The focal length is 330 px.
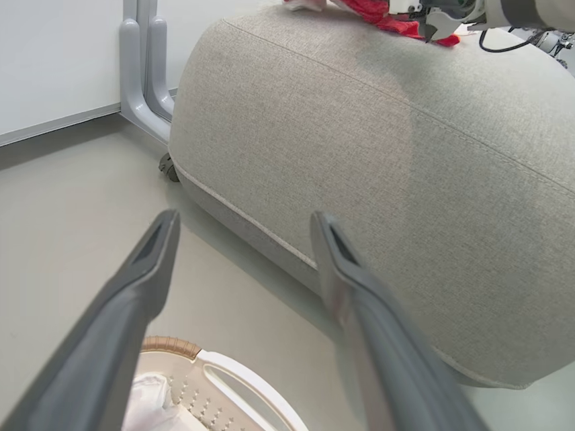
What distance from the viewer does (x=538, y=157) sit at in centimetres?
32.4

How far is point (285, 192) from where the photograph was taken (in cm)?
41.2

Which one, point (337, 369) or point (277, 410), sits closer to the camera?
point (277, 410)

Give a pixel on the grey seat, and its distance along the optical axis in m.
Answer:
(409, 173), 0.344 m

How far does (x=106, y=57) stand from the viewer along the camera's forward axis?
0.582 metres

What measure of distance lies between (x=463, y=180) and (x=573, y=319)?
6.56 inches

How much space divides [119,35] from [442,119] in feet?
1.876

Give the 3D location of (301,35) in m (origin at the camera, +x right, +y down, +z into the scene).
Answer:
(0.016, -0.207, 0.388)

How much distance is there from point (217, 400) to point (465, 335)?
0.892 ft

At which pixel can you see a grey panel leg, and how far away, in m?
[130, 62], 0.619 m

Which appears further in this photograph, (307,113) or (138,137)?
(138,137)

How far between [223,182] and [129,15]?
40.6 centimetres

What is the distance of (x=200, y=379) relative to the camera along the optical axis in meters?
0.293

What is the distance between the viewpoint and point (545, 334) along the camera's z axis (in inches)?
13.60

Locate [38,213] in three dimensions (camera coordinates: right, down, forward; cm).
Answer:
(-41.0, -0.5, 48.6)

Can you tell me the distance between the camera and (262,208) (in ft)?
1.446

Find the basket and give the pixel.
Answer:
[235,389]

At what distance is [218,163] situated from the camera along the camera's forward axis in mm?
448

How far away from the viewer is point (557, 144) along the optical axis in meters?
0.334

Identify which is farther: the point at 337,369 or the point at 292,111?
the point at 337,369
